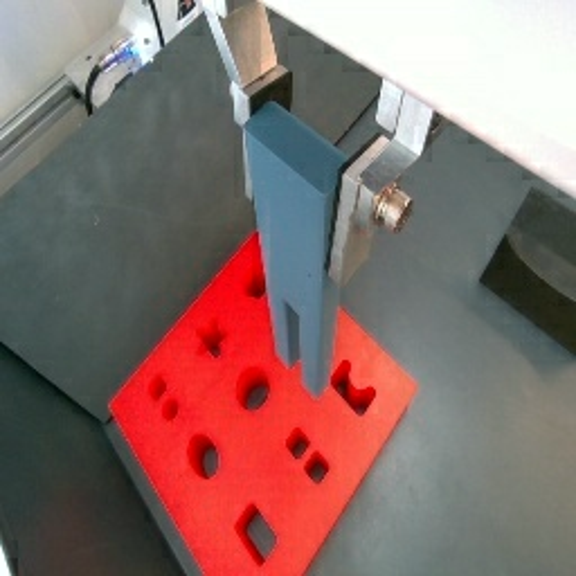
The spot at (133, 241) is 78 mm above the table.
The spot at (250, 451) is 48 mm above the table.
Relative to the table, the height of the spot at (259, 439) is 48 mm.
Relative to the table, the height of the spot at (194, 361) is 49 mm.
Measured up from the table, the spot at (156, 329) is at 17 mm.
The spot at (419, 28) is 350 mm above the table.
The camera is 396 mm above the table.
